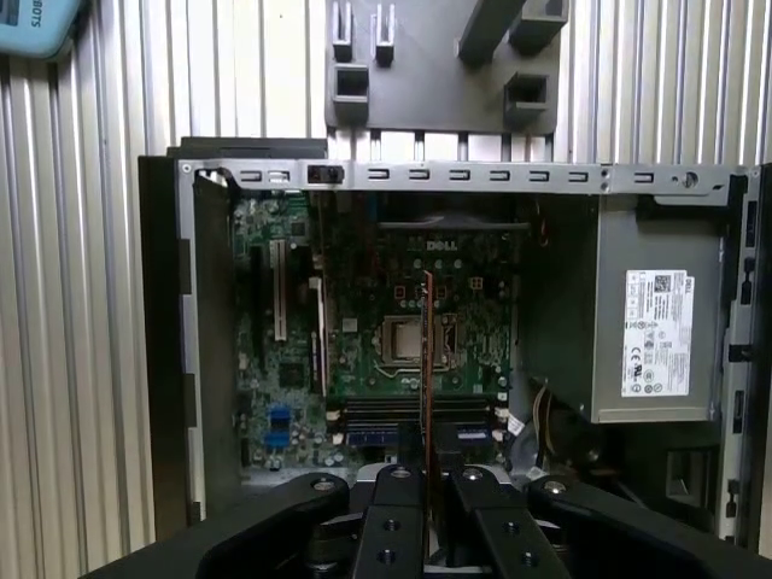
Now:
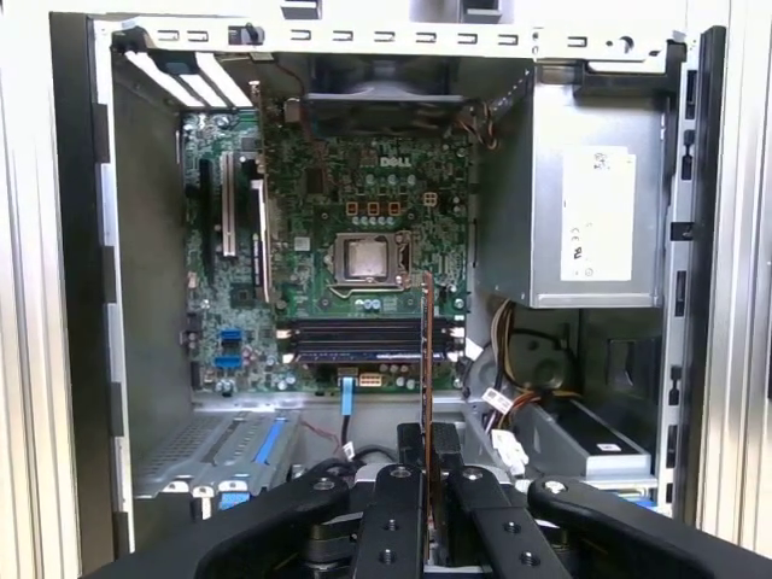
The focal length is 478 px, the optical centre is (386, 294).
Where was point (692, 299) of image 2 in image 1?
[750, 418]
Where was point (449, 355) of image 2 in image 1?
[493, 434]
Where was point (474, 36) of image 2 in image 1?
[546, 174]
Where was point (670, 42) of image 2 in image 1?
[732, 177]
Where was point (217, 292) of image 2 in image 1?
[267, 373]
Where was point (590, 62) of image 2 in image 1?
[656, 196]
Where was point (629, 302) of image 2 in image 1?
[685, 415]
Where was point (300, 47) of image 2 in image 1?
[379, 185]
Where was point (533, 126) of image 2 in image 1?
[597, 250]
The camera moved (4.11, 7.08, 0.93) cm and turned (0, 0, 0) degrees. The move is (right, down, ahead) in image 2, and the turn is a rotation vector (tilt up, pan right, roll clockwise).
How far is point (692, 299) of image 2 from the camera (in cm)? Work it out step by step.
In image 1: (750, 418)
Lens distortion: small
Without the rotation = (750, 418) rotated by (0, 0, 0) degrees = (750, 418)
Parallax in y = 418 - 299 = 119 px
Pixels from centre = 418 - 294 = 124 px
Depth = (focal length * move down - pixels from centre * move ahead) / parallax = (478 * 7.08 - 124 * 0.93) / 119 = (3384.24 - 115.32) / 119 = 3268.92 / 119 = 27.5 cm
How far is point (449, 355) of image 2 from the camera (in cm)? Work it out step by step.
In image 1: (493, 434)
Lens distortion: small
Without the rotation = (493, 434) rotated by (0, 0, 0) degrees = (493, 434)
Parallax in y = 434 - 355 = 79 px
Pixels from centre = 434 - 294 = 140 px
Depth = (focal length * move down - pixels from centre * move ahead) / parallax = (478 * 7.08 - 140 * 0.93) / 79 = (3384.24 - 130.2) / 79 = 3254.04 / 79 = 41.2 cm
